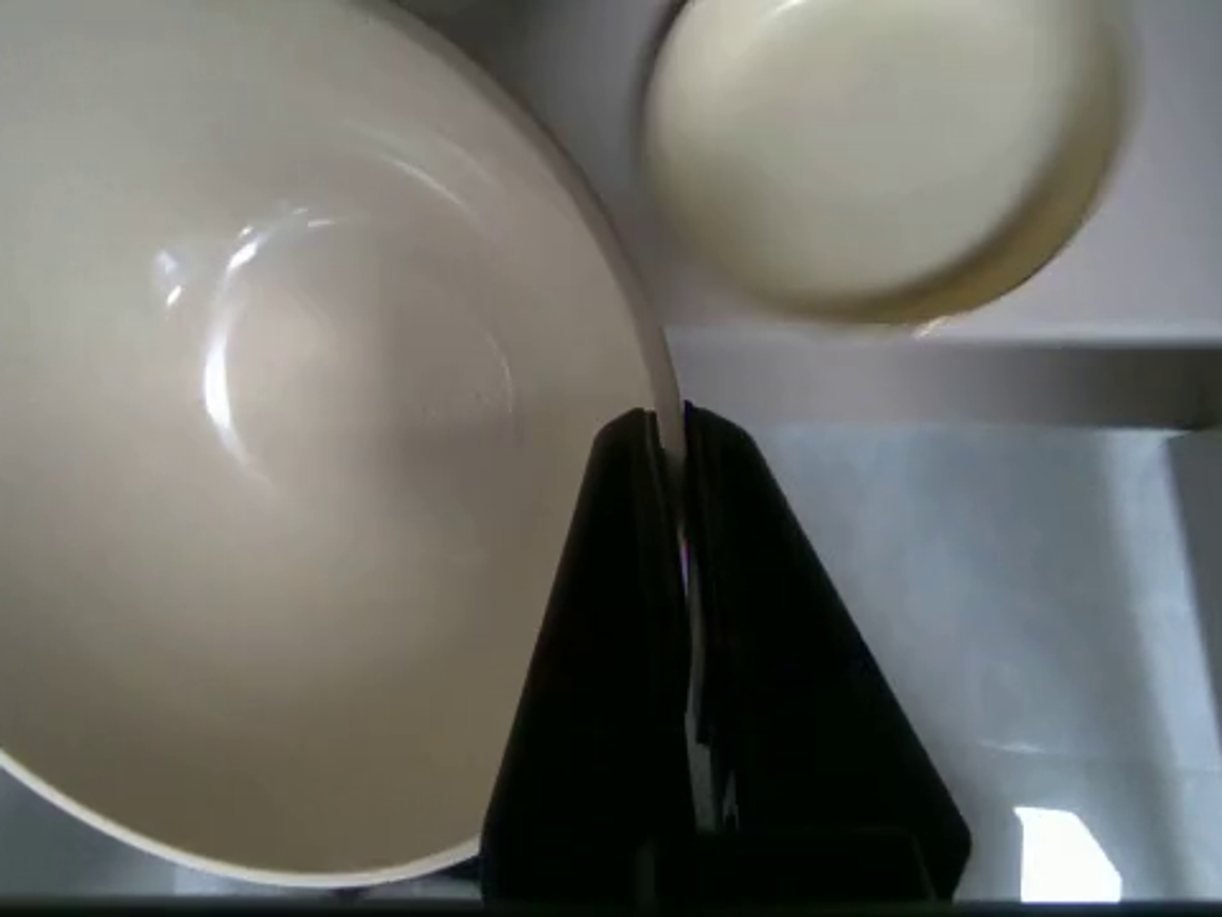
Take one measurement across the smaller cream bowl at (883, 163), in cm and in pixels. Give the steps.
Real size ≈ 15.5 cm
Edge pixels: (645, 163), (1111, 163)
Size in pixels = 1111 - 645 = 466 px
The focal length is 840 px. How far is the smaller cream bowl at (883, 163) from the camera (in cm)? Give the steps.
Distance = focal length · real size / size in pixels = 840 · 15.5 / 466 = 27.9 cm
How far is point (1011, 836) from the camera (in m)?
0.63
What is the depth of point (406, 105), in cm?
14.1
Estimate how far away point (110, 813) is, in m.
0.16
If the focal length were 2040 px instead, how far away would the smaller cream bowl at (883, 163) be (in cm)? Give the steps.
Distance = focal length · real size / size in pixels = 2040 · 15.5 / 466 = 67.9 cm
